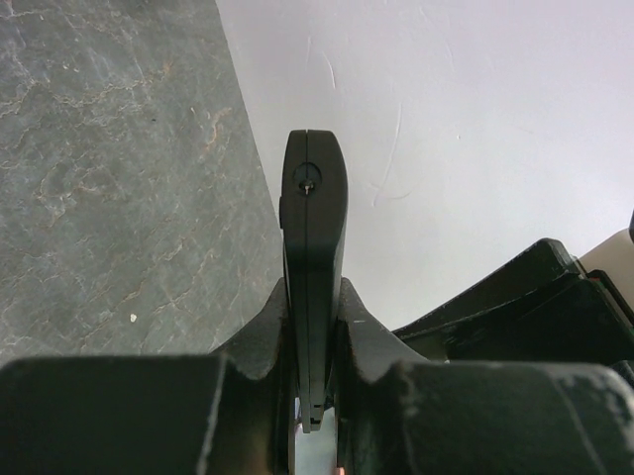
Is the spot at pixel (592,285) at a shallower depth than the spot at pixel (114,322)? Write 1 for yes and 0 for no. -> 1
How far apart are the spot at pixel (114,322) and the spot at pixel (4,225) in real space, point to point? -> A straight line from the spot at pixel (114,322) to the spot at pixel (4,225) would be 9.8 cm long.
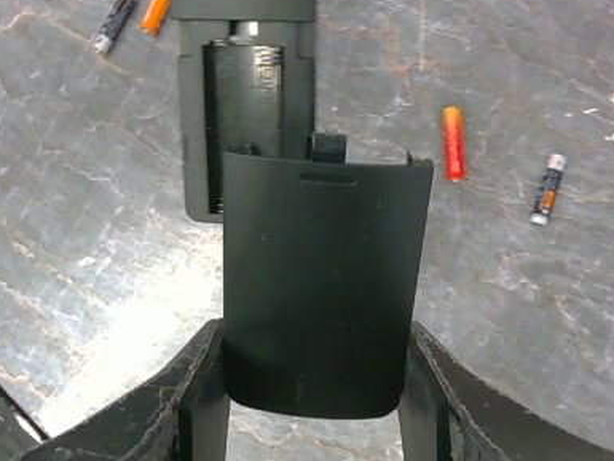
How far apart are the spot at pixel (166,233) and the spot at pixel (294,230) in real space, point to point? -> A straight line from the spot at pixel (166,233) to the spot at pixel (294,230) would be 25.9 cm long.
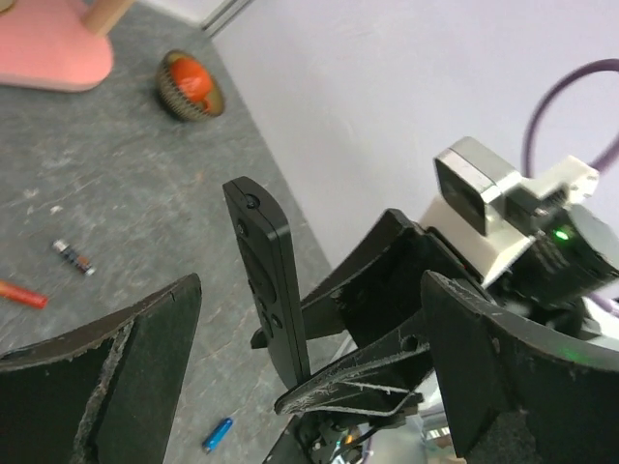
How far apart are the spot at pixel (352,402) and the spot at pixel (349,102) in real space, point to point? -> A straight line from the spot at pixel (352,402) to the spot at pixel (349,102) would be 66.4 cm long.
